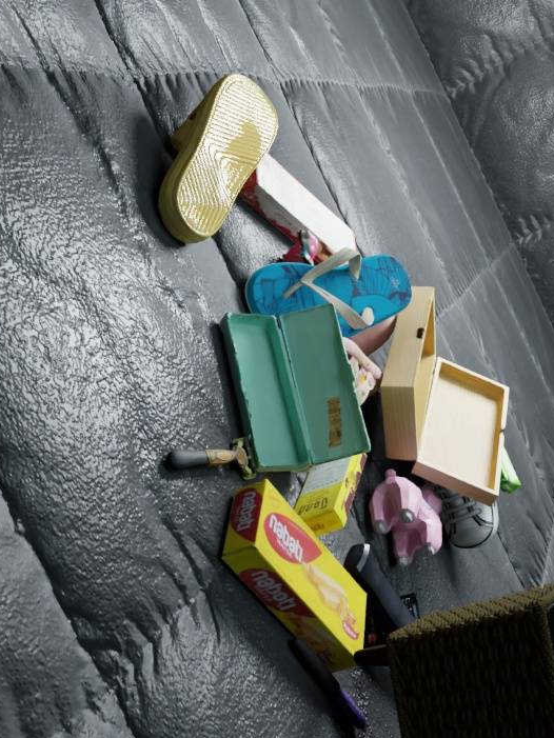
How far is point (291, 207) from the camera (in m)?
1.345
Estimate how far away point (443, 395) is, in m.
1.301
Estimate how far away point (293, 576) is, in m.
0.948
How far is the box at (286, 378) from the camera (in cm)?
106.0
